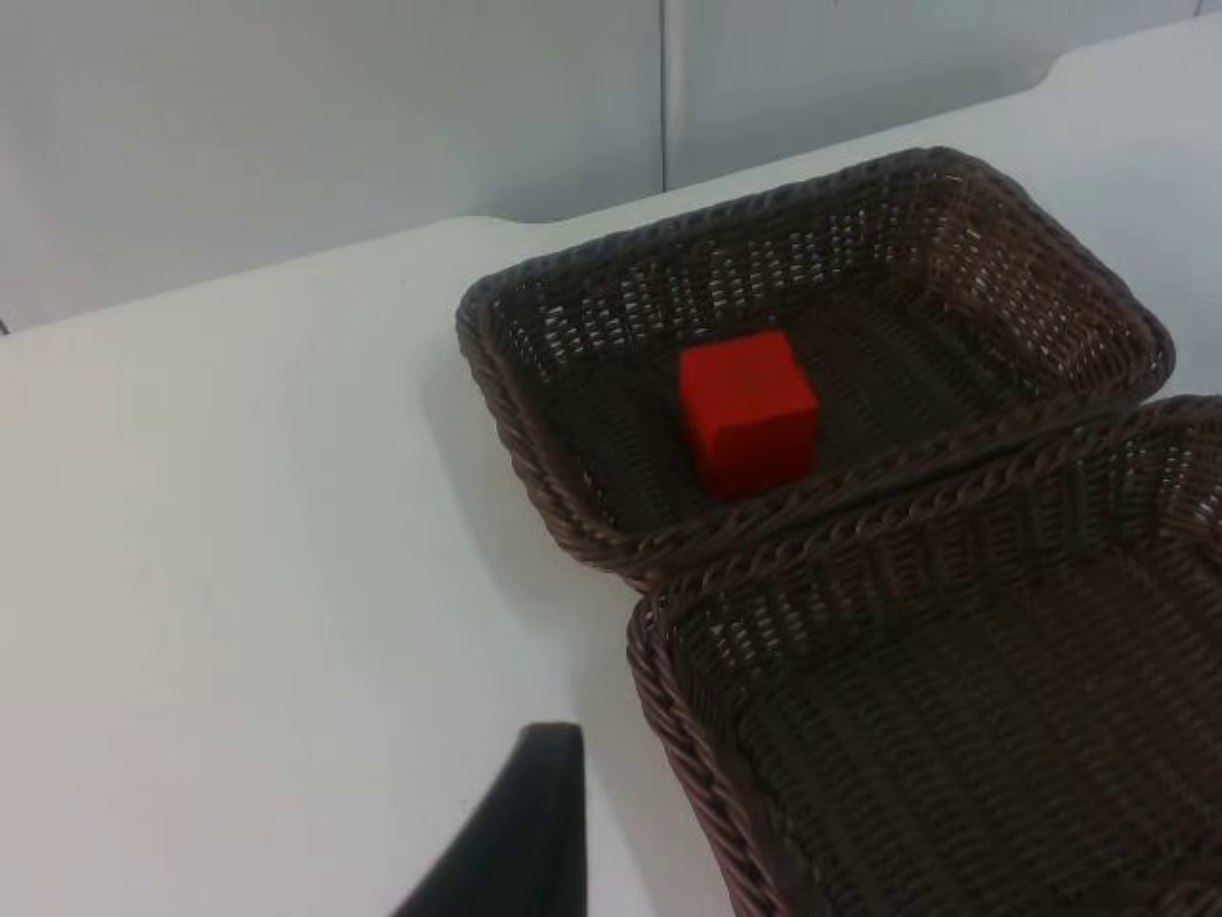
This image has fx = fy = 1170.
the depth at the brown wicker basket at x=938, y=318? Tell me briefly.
Approximately 61.3 cm.
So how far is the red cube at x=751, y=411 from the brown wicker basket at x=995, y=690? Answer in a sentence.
I'd say 15.2 cm.
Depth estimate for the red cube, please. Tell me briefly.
Depth: 50.5 cm.
